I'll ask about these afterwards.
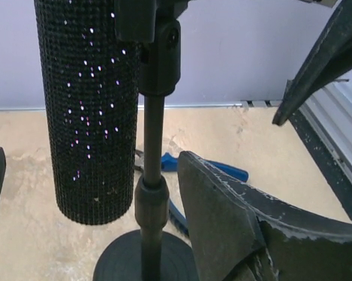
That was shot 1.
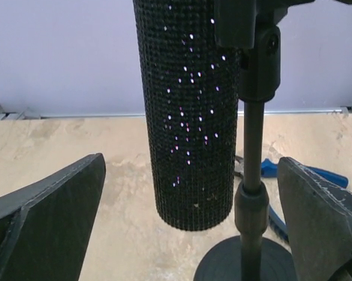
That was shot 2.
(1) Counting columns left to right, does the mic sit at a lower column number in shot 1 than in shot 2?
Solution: Yes.
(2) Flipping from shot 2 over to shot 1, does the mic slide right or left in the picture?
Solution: Left.
